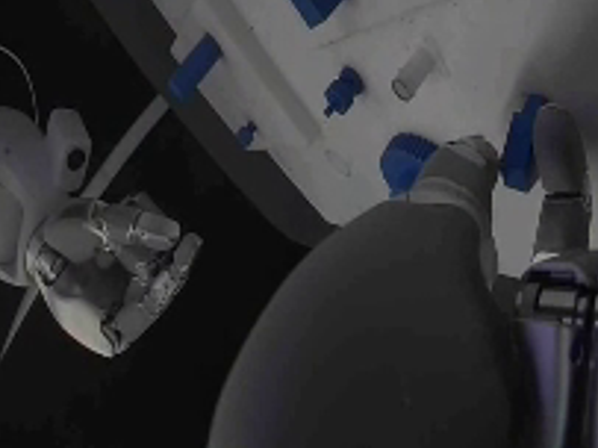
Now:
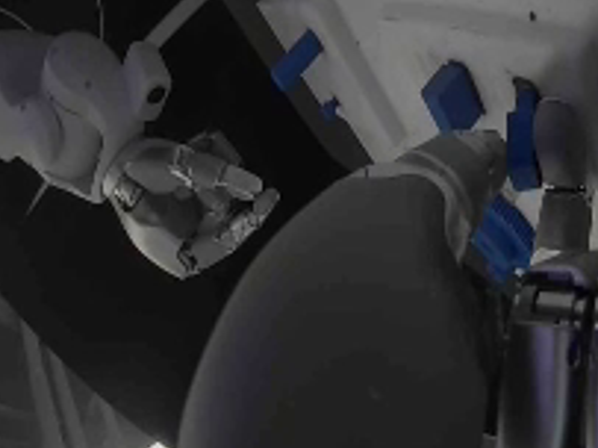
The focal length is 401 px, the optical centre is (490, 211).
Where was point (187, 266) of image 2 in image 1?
[113, 342]
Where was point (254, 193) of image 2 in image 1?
[173, 239]
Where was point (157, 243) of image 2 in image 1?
[81, 318]
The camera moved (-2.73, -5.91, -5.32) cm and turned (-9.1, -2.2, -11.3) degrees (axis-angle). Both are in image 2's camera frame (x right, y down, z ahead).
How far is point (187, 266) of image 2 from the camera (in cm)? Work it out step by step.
Same point in image 1: (113, 342)
Lens distortion: too large to triangulate
Estimated depth ≈ 29.8 cm
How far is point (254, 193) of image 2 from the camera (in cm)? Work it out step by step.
Same point in image 1: (173, 239)
Lens distortion: too large to triangulate
Estimated depth ≈ 30.5 cm
